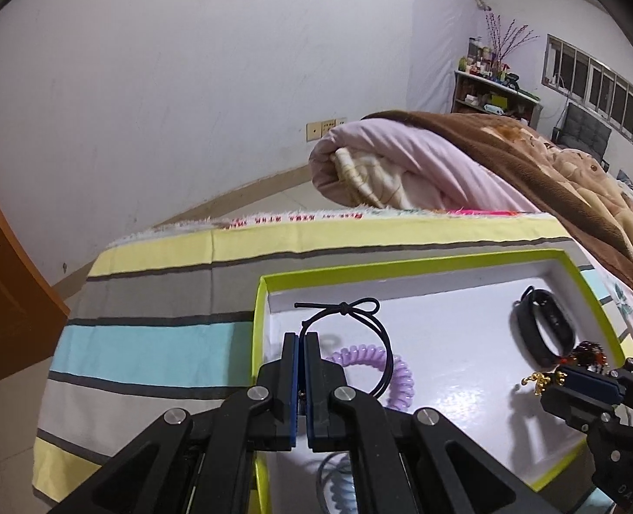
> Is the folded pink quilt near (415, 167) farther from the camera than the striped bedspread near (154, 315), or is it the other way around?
The folded pink quilt.
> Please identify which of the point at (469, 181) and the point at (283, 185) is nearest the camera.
The point at (469, 181).
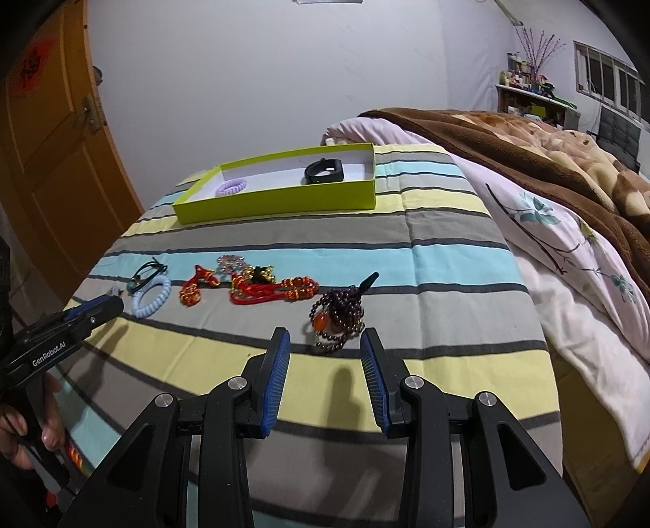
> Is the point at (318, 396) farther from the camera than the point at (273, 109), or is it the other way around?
The point at (273, 109).
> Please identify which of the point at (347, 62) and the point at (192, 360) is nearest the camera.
The point at (192, 360).
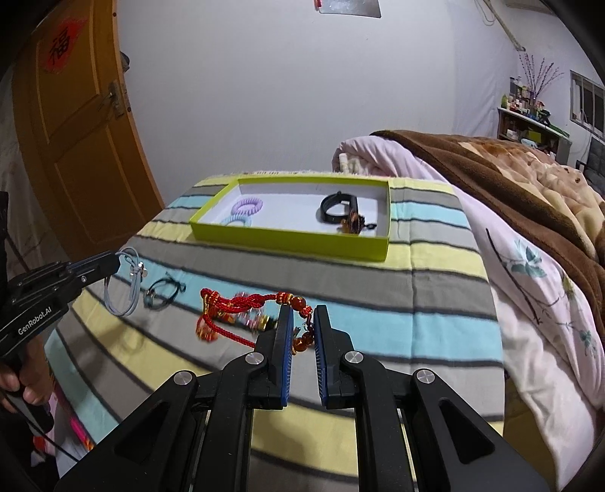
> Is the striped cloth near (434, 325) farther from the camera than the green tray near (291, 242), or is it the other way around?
The green tray.
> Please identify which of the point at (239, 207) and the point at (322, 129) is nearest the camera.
The point at (239, 207).
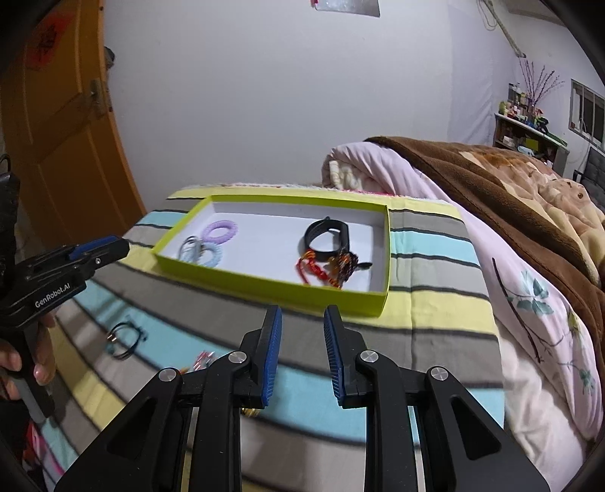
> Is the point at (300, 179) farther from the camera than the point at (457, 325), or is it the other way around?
The point at (300, 179).
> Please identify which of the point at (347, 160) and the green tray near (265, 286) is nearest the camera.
The green tray near (265, 286).
